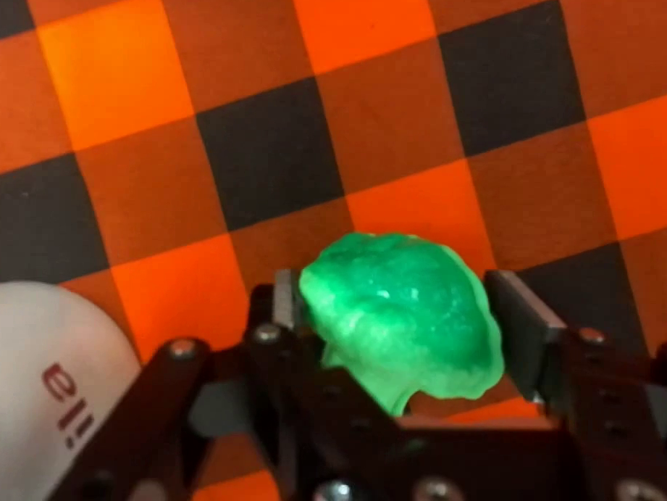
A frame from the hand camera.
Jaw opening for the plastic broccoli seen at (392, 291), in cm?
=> About 4cm
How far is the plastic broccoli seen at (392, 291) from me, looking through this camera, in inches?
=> About 5in
